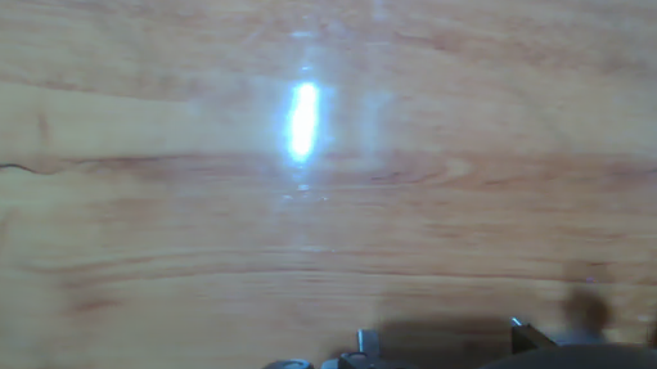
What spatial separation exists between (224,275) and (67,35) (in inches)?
7.29

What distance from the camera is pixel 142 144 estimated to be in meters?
0.383

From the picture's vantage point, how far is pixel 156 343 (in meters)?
0.378

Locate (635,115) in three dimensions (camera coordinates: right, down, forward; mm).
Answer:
(200, -45, 376)

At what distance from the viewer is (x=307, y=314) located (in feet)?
1.235

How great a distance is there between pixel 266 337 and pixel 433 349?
0.358 feet

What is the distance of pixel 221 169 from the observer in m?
0.381

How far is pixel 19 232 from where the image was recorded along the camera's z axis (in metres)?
0.383

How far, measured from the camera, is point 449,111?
379 millimetres

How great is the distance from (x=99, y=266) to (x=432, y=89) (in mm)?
245

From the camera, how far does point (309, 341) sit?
37.6 centimetres

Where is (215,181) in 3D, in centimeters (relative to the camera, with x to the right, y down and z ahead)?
(-7.4, -0.2, 38.1)

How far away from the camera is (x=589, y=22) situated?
0.379 metres

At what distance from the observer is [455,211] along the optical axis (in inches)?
14.83

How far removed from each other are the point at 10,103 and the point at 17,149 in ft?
0.099

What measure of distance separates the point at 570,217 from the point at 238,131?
22.3cm

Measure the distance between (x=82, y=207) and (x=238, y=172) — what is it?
0.102 metres

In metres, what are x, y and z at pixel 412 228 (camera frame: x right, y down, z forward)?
(0.055, 0.029, 0.377)
